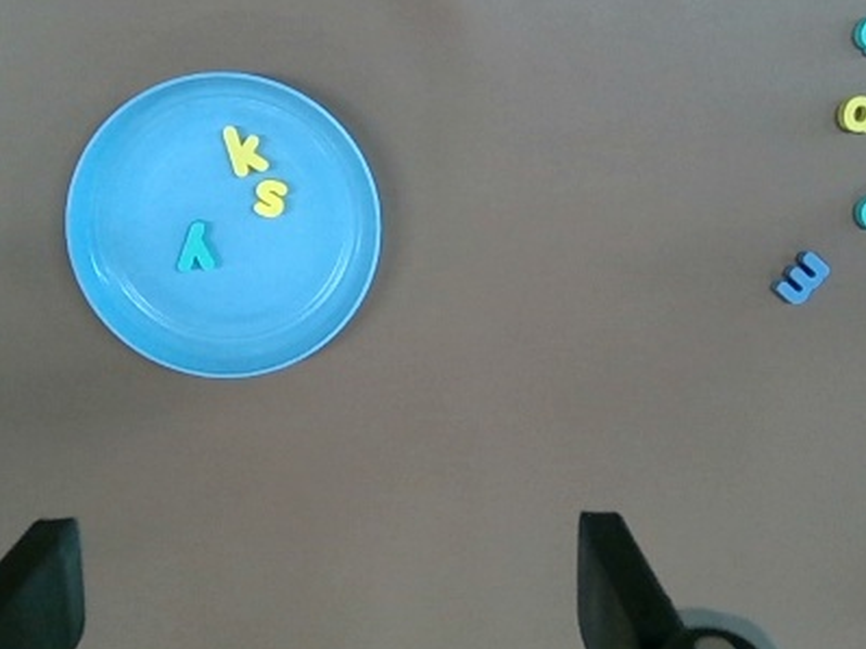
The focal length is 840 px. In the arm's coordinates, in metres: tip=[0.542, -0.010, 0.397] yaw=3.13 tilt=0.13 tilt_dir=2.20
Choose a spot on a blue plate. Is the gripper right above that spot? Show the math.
Blue plate: pixel (222, 274)
Going straight down, the gripper lands at: (323, 193)
Gap right in the image ~ -0.068 m
Gap up in the image ~ -0.052 m
Image right, in the arm's axes = (cos(yaw), sin(yaw)) = (cos(3.13), sin(3.13)) = (-1.000, 0.012)
Image up, in the arm's axes = (-sin(yaw), cos(yaw)) = (-0.012, -1.000)
Move = gap right * image right + gap up * image up = -0.068 * (-1.000, 0.012) + (-0.052) * (-0.012, -1.000) = (0.069, 0.051) m
New position = tip + move = (0.542, -0.010) + (0.069, 0.051) = (0.611, 0.041) m
Distance to move = sqrt(0.069**2 + 0.051**2) = 0.086 m
Lined up (within 0.02 m)? 0.086 >= 0.02, so no
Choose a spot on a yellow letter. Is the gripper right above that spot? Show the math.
Yellow letter: pixel (272, 192)
Going straight down, the gripper lands at: (323, 193)
Gap right in the image ~ -0.033 m
Gap up in the image ~ 0.003 m
Image right, in the arm's axes = (cos(yaw), sin(yaw)) = (cos(3.13), sin(3.13)) = (-1.000, 0.012)
Image up, in the arm's axes = (-sin(yaw), cos(yaw)) = (-0.012, -1.000)
Move = gap right * image right + gap up * image up = -0.033 * (-1.000, 0.012) + 0.003 * (-0.012, -1.000) = (0.033, -0.003) m
New position = tip + move = (0.542, -0.010) + (0.033, -0.003) = (0.575, -0.013) m
Distance to move = sqrt(0.033**2 + (-0.003)**2) = 0.033 m
Lined up (within 0.02 m)? 0.033 >= 0.02, so no
